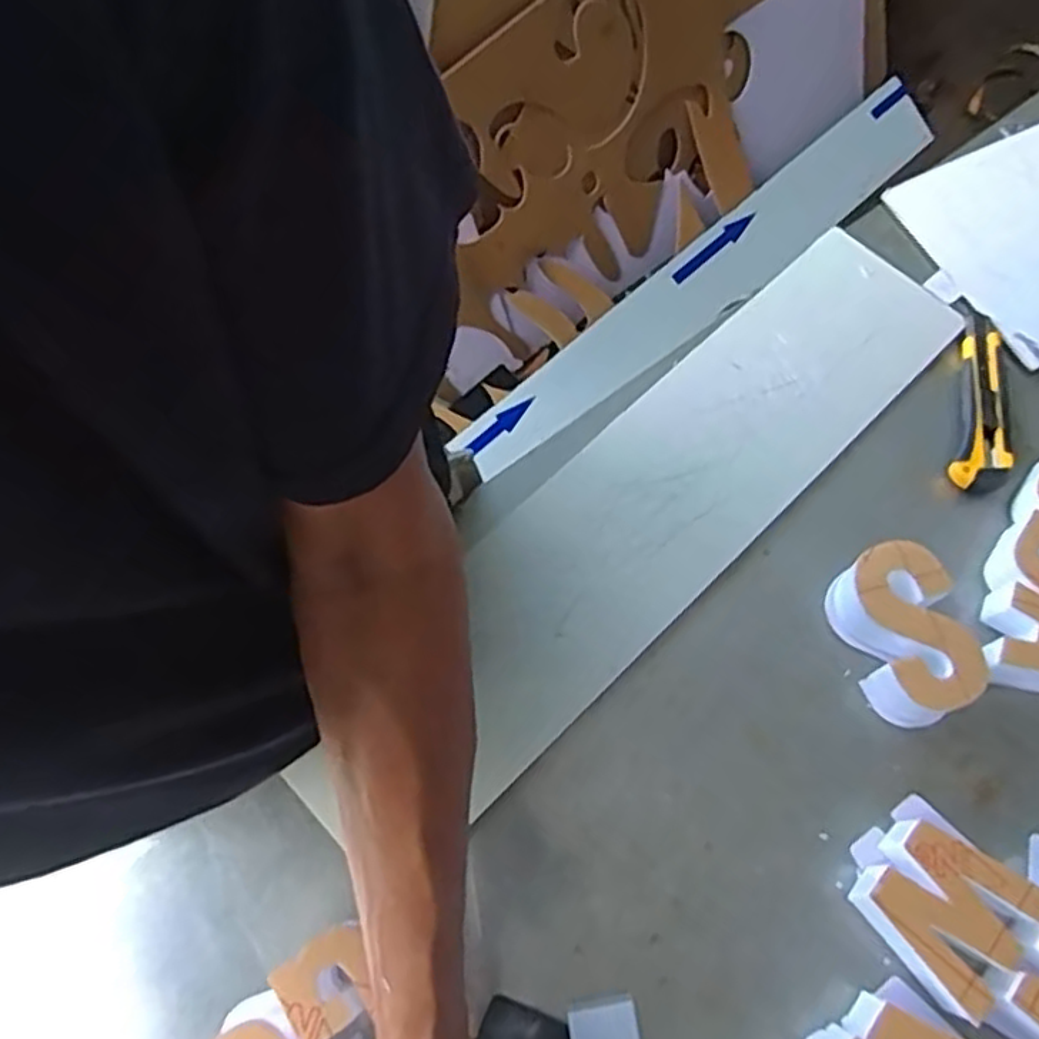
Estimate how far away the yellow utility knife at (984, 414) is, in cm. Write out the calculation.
Edges: (990, 321), (974, 494)
Real size across the view ≈ 13.2 cm
Size in the image = √((990 − 974)² + (494 − 321)²) = 174 px
Focal length ≈ 830 px
Distance from the camera = focal length × real size / size in the image = 830 × 13.2 / 174 = 63.0 cm
